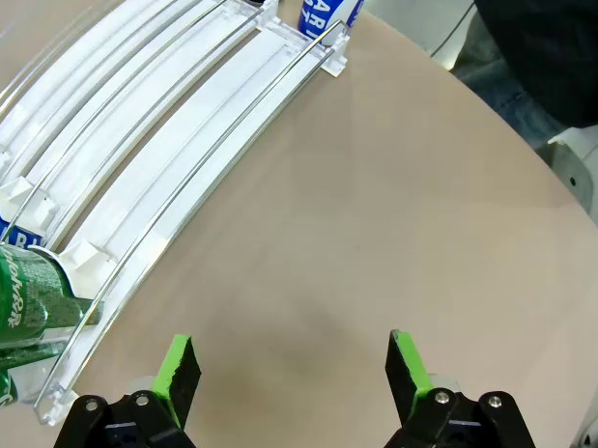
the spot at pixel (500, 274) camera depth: 28.6 cm
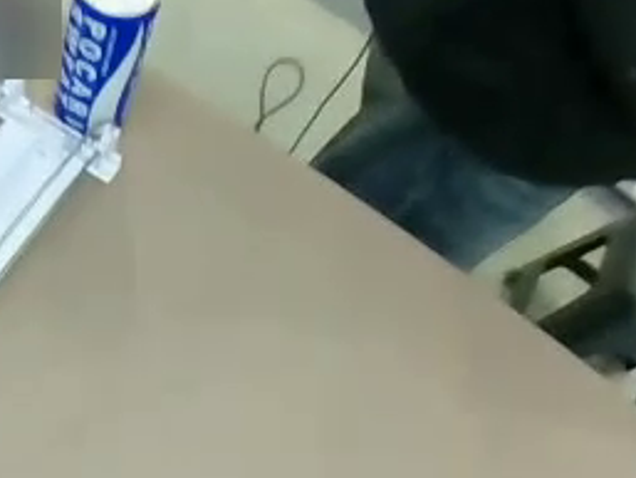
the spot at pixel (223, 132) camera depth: 63.9 cm
